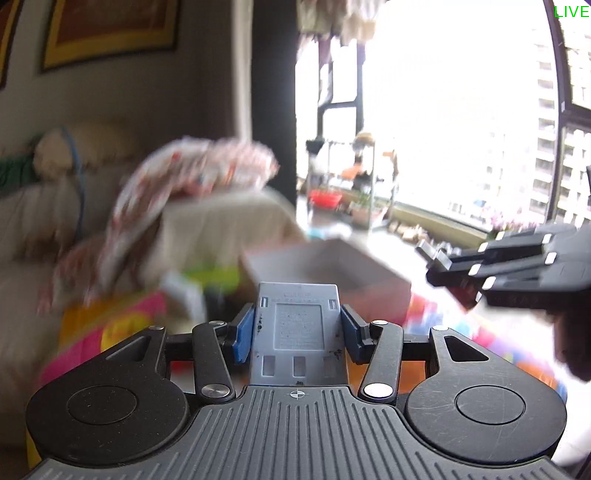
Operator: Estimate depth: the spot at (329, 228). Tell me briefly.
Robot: 94.5 inches or so.
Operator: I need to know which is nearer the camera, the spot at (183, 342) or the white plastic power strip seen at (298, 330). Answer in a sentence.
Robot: The spot at (183, 342) is the nearer one.
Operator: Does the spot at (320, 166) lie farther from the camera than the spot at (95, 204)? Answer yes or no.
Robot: yes
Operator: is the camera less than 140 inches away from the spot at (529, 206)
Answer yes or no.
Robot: yes
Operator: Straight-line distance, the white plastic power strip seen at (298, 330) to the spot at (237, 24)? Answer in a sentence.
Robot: My estimate is 36.4 inches.
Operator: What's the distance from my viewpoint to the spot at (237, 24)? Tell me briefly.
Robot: Somewhere near 25.7 inches.
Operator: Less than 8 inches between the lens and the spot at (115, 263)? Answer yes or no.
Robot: no
